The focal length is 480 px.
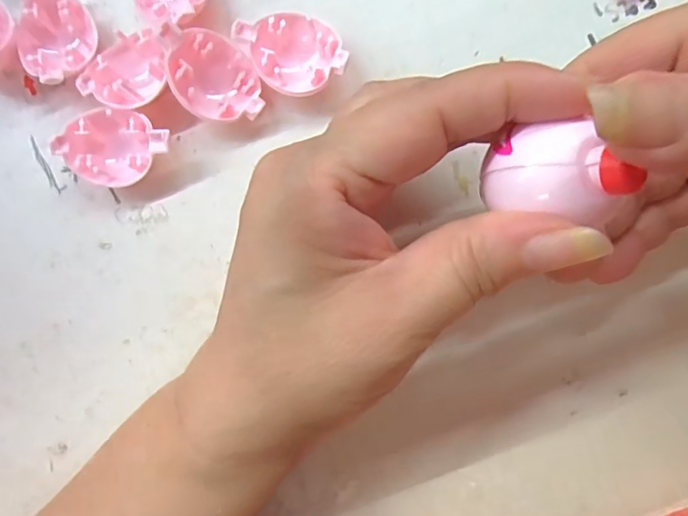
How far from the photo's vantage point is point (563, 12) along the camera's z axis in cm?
18.0

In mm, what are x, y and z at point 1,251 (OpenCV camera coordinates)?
(-137, -2, 192)

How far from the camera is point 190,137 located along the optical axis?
0.188 metres

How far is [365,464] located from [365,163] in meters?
0.123

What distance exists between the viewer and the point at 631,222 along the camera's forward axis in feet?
0.497

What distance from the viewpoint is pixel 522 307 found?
7.09 inches

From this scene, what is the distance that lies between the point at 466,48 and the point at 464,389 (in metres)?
0.129

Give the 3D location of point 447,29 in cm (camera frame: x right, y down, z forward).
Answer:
(3.9, -8.7, 18.2)

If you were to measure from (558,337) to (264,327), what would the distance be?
0.118m

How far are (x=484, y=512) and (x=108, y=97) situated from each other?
207mm

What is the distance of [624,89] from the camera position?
0.090 meters

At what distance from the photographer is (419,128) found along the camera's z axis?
110mm

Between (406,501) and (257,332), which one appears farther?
(406,501)

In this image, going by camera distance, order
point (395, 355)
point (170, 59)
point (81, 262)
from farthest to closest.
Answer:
point (81, 262) → point (170, 59) → point (395, 355)

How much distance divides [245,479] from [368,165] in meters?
0.089

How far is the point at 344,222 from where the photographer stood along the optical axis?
0.371 feet

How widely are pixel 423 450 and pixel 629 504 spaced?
3.08 inches

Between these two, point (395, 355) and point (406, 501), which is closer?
point (395, 355)

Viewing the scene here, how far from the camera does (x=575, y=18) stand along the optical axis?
180mm

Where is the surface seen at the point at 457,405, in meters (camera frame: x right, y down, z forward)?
(0.043, 0.056, 0.181)

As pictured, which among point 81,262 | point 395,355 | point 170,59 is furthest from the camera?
point 81,262

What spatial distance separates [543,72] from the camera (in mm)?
110

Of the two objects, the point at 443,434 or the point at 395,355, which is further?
the point at 443,434
